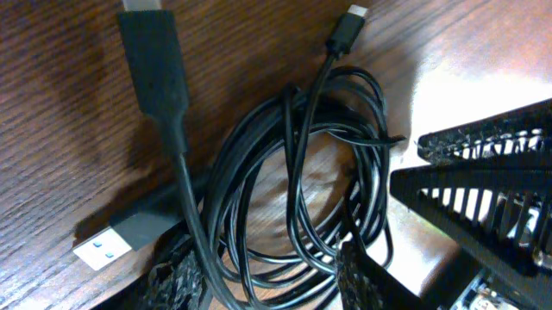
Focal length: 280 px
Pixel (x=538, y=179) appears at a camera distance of 10 cm.
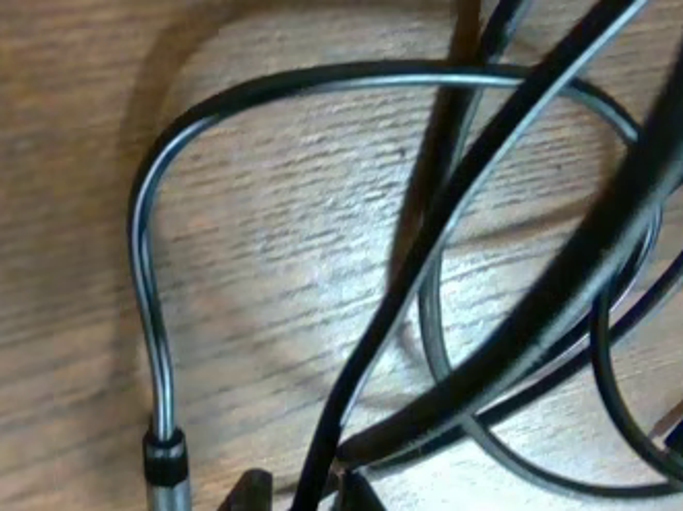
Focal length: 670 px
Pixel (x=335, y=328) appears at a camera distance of 13 cm.
